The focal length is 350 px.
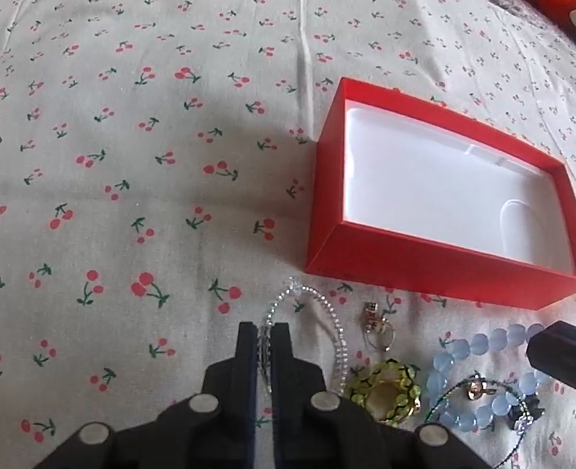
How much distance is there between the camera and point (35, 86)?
0.20m

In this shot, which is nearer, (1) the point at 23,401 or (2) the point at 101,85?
(1) the point at 23,401

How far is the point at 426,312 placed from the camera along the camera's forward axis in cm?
18.4

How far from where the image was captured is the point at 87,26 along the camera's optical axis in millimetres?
231

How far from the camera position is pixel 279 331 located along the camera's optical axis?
0.12m

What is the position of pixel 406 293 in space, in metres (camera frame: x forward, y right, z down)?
(0.188, 0.067, 0.032)

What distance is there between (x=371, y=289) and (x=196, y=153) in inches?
4.84

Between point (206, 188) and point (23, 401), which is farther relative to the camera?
point (206, 188)

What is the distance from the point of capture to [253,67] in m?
0.23

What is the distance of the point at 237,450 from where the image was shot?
0.07 meters

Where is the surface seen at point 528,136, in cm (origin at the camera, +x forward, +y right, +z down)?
(28.6, 24.4, -10.0)

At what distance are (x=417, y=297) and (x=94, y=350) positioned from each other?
169 mm

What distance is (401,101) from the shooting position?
0.18m

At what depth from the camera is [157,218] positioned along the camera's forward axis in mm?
168

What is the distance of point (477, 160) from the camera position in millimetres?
195

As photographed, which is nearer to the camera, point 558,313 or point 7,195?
point 7,195

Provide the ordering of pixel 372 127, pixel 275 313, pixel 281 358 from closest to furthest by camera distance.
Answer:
pixel 281 358 < pixel 275 313 < pixel 372 127

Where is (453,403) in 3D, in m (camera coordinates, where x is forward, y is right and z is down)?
(0.161, 0.092, 0.090)

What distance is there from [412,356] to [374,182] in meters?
0.09

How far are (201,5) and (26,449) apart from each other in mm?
343

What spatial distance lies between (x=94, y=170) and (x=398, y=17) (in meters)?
0.31

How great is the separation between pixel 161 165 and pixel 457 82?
274 millimetres

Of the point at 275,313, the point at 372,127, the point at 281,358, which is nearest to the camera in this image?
the point at 281,358
